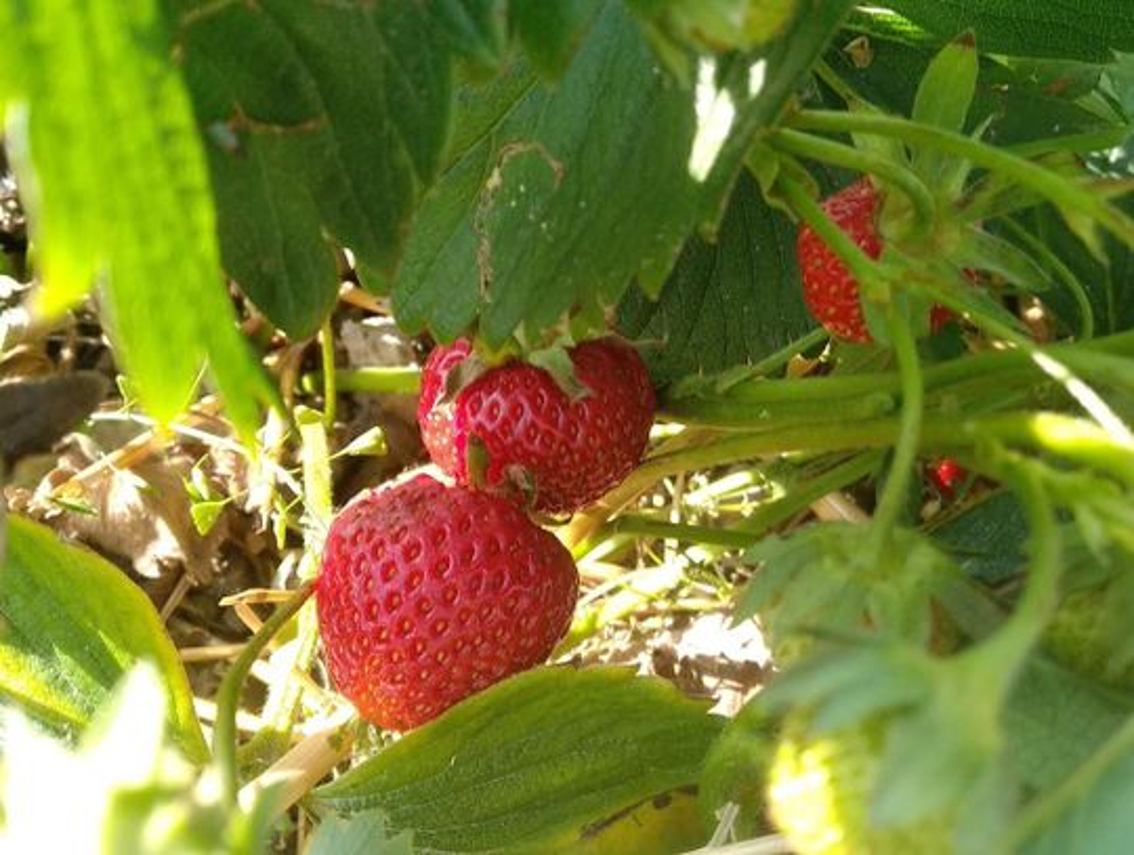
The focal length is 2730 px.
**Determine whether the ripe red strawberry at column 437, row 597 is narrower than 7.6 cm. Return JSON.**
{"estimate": true}

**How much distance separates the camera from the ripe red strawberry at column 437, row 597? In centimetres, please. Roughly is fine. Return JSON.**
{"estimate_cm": 36}

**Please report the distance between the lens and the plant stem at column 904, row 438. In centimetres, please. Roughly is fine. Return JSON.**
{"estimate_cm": 29}

